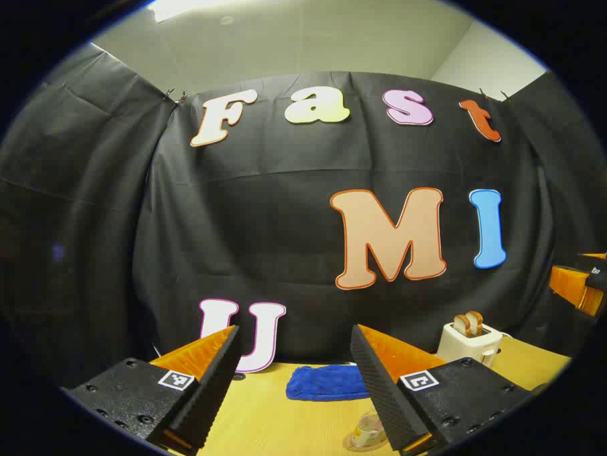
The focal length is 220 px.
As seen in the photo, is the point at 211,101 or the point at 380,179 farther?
the point at 211,101

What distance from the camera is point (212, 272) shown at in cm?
60.3

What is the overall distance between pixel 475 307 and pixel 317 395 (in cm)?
55.0

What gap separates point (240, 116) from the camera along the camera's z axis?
2.345 feet

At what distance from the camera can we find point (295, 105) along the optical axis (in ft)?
2.278

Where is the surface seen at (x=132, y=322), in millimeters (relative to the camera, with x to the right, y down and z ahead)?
(-566, 351, 474)

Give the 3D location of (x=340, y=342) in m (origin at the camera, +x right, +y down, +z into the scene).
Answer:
(0.117, 0.399, 0.567)

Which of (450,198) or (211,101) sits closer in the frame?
(450,198)

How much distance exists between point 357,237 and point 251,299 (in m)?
0.370

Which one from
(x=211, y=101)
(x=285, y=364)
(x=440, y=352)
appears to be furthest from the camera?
(x=211, y=101)

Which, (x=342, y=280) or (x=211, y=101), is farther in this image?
(x=211, y=101)

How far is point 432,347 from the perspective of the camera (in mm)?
492

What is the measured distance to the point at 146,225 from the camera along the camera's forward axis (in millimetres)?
585

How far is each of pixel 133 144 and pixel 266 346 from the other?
3.058ft

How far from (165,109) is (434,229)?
1280 mm

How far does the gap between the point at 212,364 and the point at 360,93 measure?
953 mm

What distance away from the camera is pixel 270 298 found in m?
0.589

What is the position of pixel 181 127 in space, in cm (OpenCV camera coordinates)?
(-51.7, -49.3, 71.6)

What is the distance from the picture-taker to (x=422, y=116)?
2.033 feet

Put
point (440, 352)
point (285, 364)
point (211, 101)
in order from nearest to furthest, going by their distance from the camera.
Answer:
point (440, 352)
point (285, 364)
point (211, 101)

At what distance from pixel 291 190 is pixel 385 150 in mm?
334

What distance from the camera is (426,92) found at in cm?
64.5

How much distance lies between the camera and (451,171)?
1.861 feet
